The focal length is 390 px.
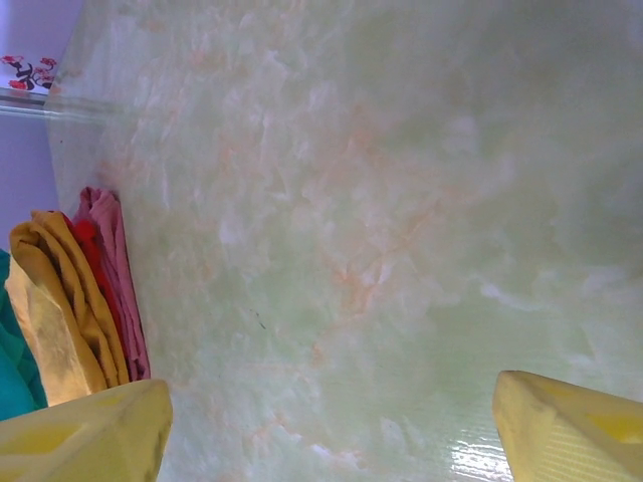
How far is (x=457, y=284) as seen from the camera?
15.3 centimetres

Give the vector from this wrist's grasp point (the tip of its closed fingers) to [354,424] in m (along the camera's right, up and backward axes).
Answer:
(0.014, -0.058, -0.108)

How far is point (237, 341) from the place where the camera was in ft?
0.898

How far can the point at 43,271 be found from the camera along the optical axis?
0.362 metres

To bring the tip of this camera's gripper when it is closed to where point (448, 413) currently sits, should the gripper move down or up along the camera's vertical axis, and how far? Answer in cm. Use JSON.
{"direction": "down", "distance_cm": 3.5}

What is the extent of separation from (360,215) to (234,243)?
0.364 ft

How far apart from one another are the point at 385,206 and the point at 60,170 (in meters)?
0.595

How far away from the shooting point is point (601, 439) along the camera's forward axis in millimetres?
62

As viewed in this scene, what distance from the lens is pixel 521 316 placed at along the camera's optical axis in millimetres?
137

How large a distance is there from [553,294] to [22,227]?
1.393 feet

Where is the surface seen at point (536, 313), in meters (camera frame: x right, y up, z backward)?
(0.073, -0.025, -0.134)

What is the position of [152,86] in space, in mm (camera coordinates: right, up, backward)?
(-146, 132, -330)

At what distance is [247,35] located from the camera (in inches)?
9.10

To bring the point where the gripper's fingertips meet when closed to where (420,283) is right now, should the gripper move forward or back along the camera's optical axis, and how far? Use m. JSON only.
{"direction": "forward", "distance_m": 0.072}

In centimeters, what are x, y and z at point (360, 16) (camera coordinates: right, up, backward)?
(1.6, 10.0, -17.3)

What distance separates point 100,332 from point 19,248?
10.6cm

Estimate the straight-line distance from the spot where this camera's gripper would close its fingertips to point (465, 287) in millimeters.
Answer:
81

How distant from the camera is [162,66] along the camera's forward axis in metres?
0.313

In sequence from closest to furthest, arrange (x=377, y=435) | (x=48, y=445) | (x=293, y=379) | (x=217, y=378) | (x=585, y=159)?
(x=48, y=445) < (x=585, y=159) < (x=377, y=435) < (x=293, y=379) < (x=217, y=378)

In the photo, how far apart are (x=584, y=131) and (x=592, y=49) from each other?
0.023 meters

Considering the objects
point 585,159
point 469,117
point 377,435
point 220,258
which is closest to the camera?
point 585,159

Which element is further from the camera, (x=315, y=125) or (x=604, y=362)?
(x=315, y=125)

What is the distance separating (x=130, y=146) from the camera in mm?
379

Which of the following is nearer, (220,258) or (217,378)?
(220,258)

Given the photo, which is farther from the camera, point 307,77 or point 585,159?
point 307,77

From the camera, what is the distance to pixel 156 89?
32.5 centimetres

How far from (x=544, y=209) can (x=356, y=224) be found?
82 mm
